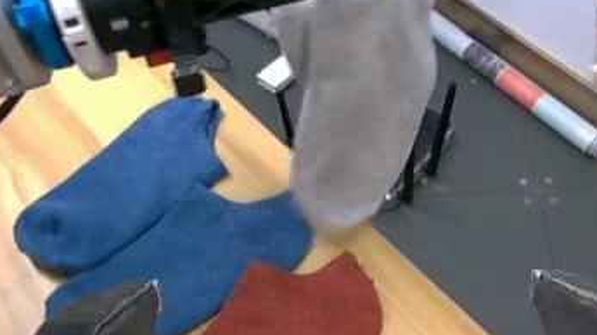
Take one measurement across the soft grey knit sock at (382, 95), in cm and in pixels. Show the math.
Real span ≈ 7.5 cm
Edges: (304, 102), (432, 91)
Span in the image = √((432 - 304)² + (102 - 91)²) = 128 px
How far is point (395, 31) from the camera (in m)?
0.336
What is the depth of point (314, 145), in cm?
39.4
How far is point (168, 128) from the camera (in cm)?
51.3
